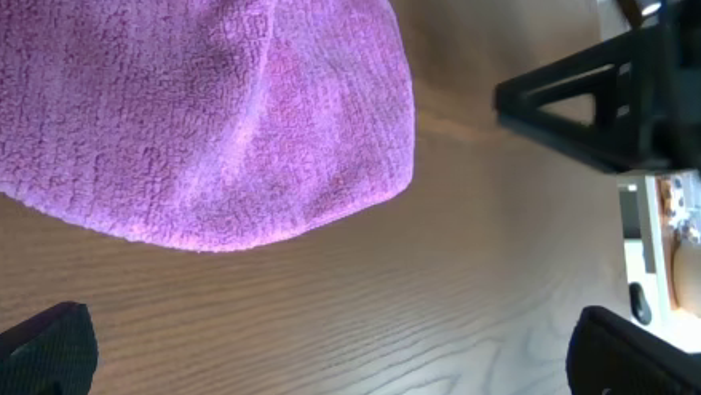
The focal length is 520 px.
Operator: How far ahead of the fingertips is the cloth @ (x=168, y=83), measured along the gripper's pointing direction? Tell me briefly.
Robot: 13.0 centimeters.
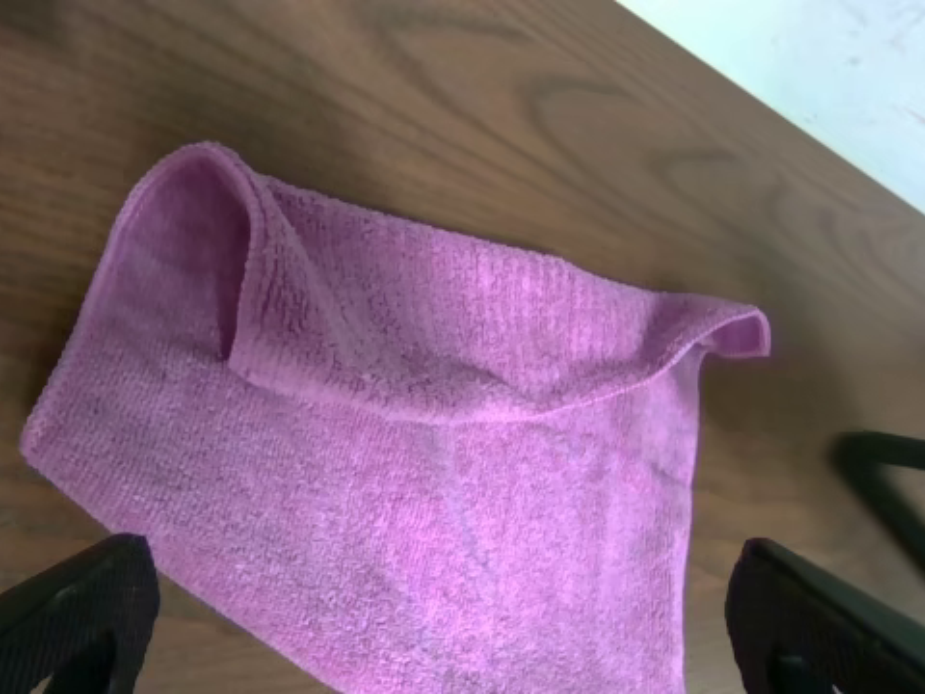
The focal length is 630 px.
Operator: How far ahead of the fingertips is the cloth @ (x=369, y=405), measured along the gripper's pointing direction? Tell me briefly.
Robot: 11.5 centimeters.
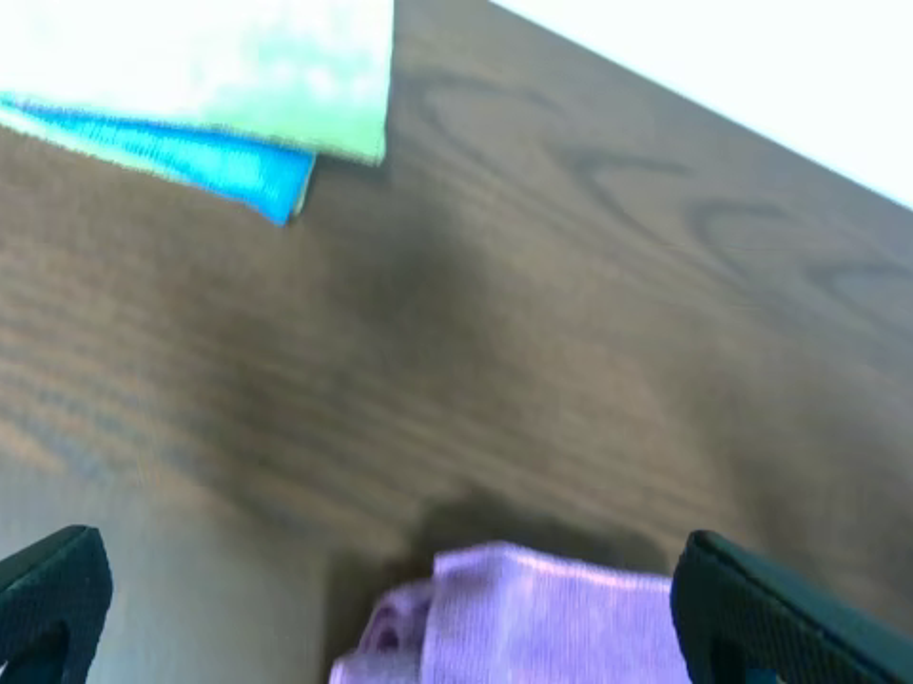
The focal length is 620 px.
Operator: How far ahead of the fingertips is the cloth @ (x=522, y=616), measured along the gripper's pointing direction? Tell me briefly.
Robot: 9.2 centimeters.
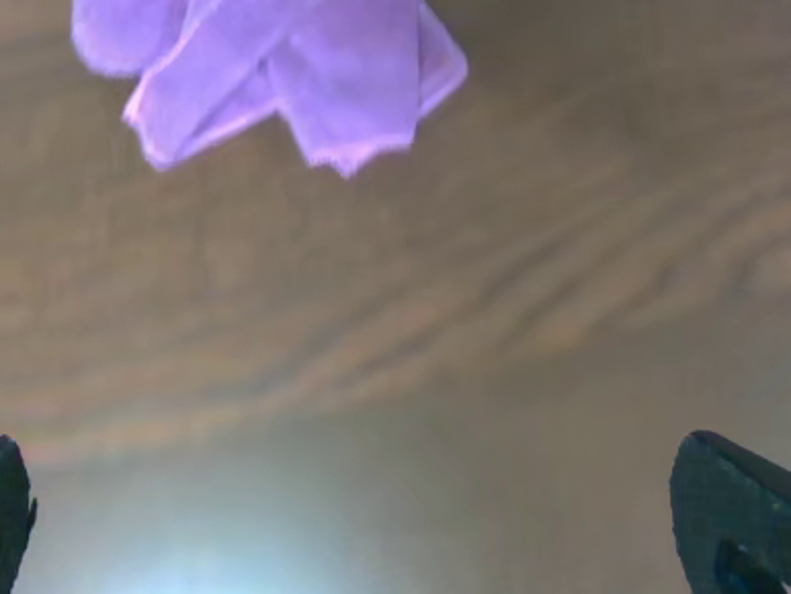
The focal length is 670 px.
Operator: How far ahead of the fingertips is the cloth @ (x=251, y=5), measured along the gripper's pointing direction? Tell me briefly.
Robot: 25.7 centimeters.
